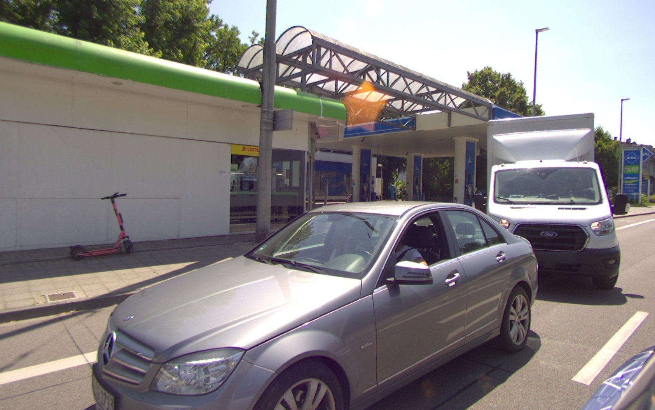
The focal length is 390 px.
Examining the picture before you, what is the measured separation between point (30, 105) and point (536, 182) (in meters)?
10.9

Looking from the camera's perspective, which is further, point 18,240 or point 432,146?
point 432,146

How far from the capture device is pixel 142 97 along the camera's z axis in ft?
28.1

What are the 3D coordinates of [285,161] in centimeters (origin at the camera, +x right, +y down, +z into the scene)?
(-193, -187, 1724)

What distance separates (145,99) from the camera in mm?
8618

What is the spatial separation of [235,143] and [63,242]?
4626mm

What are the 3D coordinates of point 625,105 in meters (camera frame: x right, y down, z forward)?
(28.30, -9.16, 38.08)

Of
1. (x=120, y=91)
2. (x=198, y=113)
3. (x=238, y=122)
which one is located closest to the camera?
(x=120, y=91)

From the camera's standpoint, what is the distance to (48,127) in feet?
24.2

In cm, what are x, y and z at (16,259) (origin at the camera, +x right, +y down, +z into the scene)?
(-543, 92, 648)

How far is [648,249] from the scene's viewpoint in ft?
37.3

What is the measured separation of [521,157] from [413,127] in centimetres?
1424

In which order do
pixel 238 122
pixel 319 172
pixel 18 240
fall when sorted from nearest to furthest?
pixel 18 240, pixel 238 122, pixel 319 172

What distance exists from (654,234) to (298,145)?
14.4 metres

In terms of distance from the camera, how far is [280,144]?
1132 cm

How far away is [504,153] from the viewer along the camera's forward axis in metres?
9.07

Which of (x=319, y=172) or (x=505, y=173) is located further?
(x=319, y=172)

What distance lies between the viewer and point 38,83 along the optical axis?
7.18 meters

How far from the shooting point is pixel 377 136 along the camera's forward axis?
86.2ft

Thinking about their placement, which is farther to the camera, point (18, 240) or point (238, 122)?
point (238, 122)

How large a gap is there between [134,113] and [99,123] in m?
0.77

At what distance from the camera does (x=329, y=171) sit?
37.0 m

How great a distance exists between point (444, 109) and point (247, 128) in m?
13.5
